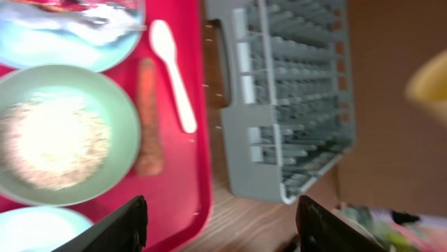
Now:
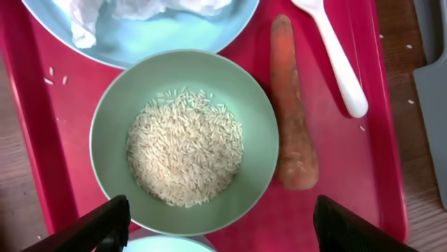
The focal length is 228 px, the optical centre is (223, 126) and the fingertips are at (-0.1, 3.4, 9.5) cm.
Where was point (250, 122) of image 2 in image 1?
[118, 126]
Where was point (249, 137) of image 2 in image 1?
[117, 137]
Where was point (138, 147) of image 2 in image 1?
[9, 136]
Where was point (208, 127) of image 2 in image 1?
[83, 126]
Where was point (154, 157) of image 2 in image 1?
[26, 145]
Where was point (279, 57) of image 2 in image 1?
[144, 85]
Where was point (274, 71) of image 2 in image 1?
[139, 93]
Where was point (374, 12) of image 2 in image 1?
[201, 70]
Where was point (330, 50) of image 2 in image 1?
[175, 88]
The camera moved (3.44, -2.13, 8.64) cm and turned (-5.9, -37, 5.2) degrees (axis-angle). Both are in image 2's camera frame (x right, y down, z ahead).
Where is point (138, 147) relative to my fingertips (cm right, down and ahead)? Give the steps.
Match in image 1: (9, 136)
Lens distortion: small
With the camera's turn undone = (9, 136) rotated by (5.9, 37, -5.2) degrees = (199, 121)
Parallax in x = 199 − 138 = 61 px
Pixels from centre = 199 − 223 = -24 px
Depth = (focal length × move right − pixels from centre × move ahead) / parallax = (228 × 3.44 − (-24) × 8.64) / 61 = (784.32 − (-207.36)) / 61 = 991.68 / 61 = 16.3 cm
Right of the camera = (x − centre x) × depth / focal length = (138 − 223) × 16.3 / 228 = -6.1 cm
Down from the camera = (y − centre y) × depth / focal length = (147 − 126) × 16.3 / 228 = 1.5 cm
Offset = (right, down, depth) − fingertips = (-6.1, 1.5, 16.3) − (-0.1, 3.4, 9.5) = (-6.0, -1.9, 6.8) cm
Is that point where the fingertips would close? no
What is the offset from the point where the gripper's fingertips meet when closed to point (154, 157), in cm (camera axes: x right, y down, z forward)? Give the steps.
Match in image 1: (26, 145)
Lens distortion: small
With the camera's turn undone = (26, 145) rotated by (5.9, 37, -5.2) degrees = (209, 127)
Parallax in x = 209 − 154 = 55 px
Pixels from centre = 209 − 223 = -14 px
Depth = (focal length × move right − pixels from centre × move ahead) / parallax = (228 × 3.44 − (-14) × 8.64) / 55 = (784.32 − (-120.96)) / 55 = 905.28 / 55 = 16.5 cm
Right of the camera = (x − centre x) × depth / focal length = (154 − 223) × 16.5 / 228 = -5.0 cm
Down from the camera = (y − centre y) × depth / focal length = (157 − 126) × 16.5 / 228 = 2.2 cm
Offset = (right, down, depth) − fingertips = (-5.0, 2.2, 16.5) − (-0.1, 3.4, 9.5) = (-4.9, -1.2, 7.0) cm
Is that point where the fingertips would close? no
